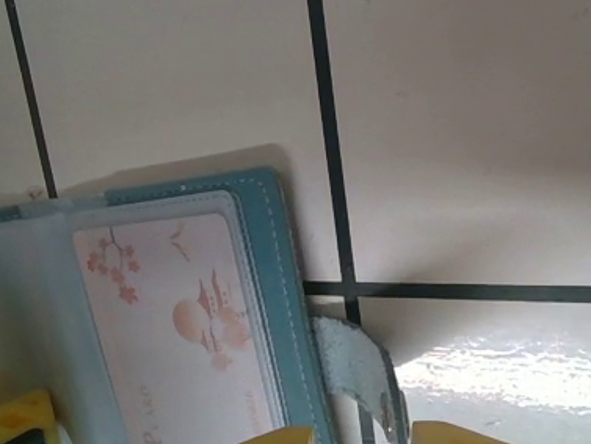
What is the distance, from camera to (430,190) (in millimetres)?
144

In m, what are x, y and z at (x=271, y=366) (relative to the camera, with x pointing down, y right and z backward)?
(0.040, -0.006, -0.172)

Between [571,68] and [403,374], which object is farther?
[403,374]

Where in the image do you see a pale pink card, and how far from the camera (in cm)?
(177, 333), 18.7 cm

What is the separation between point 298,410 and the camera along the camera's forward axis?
17.1cm

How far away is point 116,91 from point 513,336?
0.414ft

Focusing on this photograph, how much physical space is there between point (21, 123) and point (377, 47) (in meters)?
0.12

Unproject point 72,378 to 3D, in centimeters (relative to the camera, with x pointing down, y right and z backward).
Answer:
(5.3, -7.4, -21.3)

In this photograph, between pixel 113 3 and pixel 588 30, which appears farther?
pixel 113 3

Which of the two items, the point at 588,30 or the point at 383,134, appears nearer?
the point at 588,30

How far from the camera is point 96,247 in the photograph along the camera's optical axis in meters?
0.20

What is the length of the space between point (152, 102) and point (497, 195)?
9.7 centimetres

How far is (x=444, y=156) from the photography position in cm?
14.0

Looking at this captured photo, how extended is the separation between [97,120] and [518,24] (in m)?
0.12

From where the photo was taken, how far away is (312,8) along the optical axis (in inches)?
5.79

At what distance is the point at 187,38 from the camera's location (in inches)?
6.51

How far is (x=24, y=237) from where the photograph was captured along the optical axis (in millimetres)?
209

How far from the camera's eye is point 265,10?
15.3 cm
